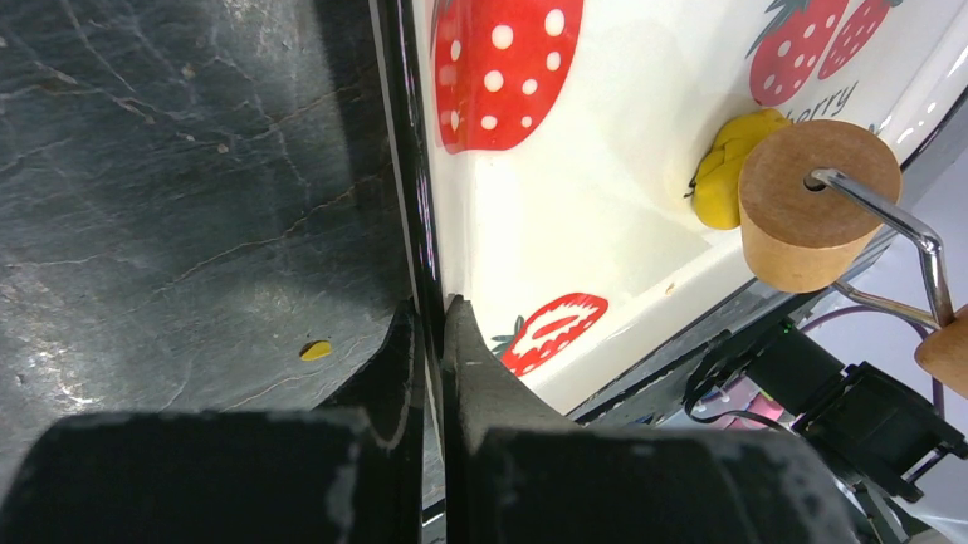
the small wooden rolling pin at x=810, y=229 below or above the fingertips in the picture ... above
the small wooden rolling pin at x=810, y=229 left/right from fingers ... 11.2 centimetres right
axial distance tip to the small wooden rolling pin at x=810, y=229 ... 2.5 centimetres
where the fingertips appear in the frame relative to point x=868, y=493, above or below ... above
